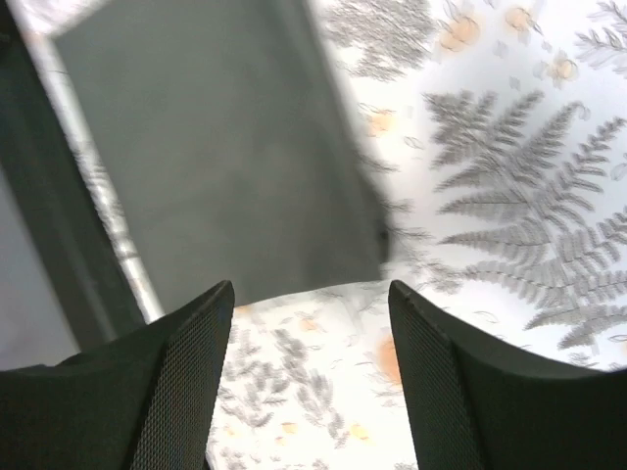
how far away is the point at 188,218 from the camera in this shot
1. 18 centimeters 2. 11 centimeters 3. 30 centimeters
-> 3.
What is the distance between the camera and the point at 403,205?
1. 23 centimeters 2. 15 centimeters 3. 34 centimeters
-> 1.
Estimate how far from the lens the point at 573,188 is.
1. 3 centimeters 2. 10 centimeters 3. 19 centimeters 4. 5 centimeters
-> 3.
At what distance from the camera does the point at 415,297 appear?
1. 12 centimeters 2. 18 centimeters
-> 1.
Say the depth of the point at 569,273.
1. 20 centimeters 2. 39 centimeters 3. 5 centimeters 4. 10 centimeters
-> 1.
What is the true 3D distance from the point at 60,144 to the point at 415,297?
1. 67 centimeters 2. 37 centimeters
-> 2.
